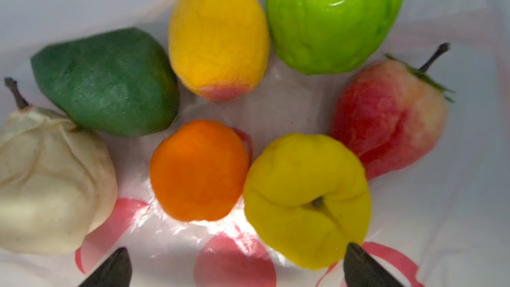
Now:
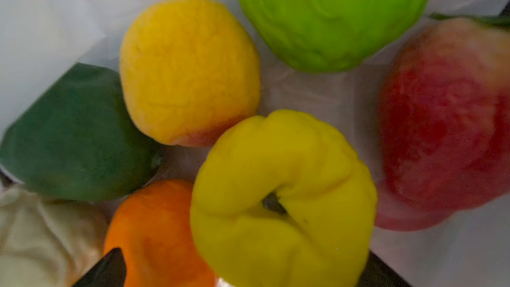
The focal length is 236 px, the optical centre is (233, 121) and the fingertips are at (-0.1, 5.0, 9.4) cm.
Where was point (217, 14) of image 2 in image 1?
[256, 10]
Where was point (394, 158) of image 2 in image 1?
[338, 135]
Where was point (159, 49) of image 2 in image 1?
[215, 21]
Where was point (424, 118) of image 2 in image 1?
[361, 114]
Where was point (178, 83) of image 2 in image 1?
[223, 50]
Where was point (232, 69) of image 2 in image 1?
[258, 51]
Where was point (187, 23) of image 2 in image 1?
[238, 10]
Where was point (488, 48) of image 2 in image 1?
[406, 84]
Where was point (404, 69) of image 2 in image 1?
[360, 81]
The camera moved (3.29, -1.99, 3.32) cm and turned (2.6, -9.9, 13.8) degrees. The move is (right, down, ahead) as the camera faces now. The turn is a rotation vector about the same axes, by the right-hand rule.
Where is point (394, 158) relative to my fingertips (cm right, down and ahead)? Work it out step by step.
Same point in image 1: (338, 135)
Lens distortion: small
Without the rotation = (338, 135) rotated by (-2.6, 9.9, -13.8) degrees = (393, 114)
Parallax in y = 114 - 158 = -44 px
Pixels from centre = 114 - 121 = -7 px
Depth = (focal length × move down - pixels from centre × move ahead) / parallax = (236 × (-1.99) - (-7) × 3.32) / (-44) = (-469.64 - (-23.24)) / (-44) = -446.4 / (-44) = 10.1 cm
Right of the camera = (x - centre x) × depth / focal length = (394 - 233) × 10.1 / 236 = 6.9 cm
Down from the camera = (y - centre y) × depth / focal length = (158 - 121) × 10.1 / 236 = 1.6 cm
From the fingertips = (right, down, depth) - fingertips = (6.9, 1.6, 10.1) - (-0.1, 5.0, 9.4) = (7.0, -3.4, 0.7) cm
Between the fingers? no
